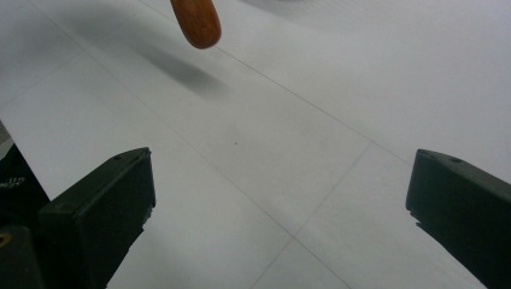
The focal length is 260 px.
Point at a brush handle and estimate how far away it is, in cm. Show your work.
Pixel: (195, 22)
Opposite edges: (180, 27), (218, 14)
Span in the image = sqrt((218 - 180)^2 + (27 - 14)^2) = 40 px
Physical span: about 3.1 cm
Depth = focal length * physical span / span in the image = 260 * 3.1 / 40 = 20.1 cm
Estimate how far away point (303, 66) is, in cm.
24.1
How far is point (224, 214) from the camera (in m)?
0.187
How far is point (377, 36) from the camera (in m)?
0.246
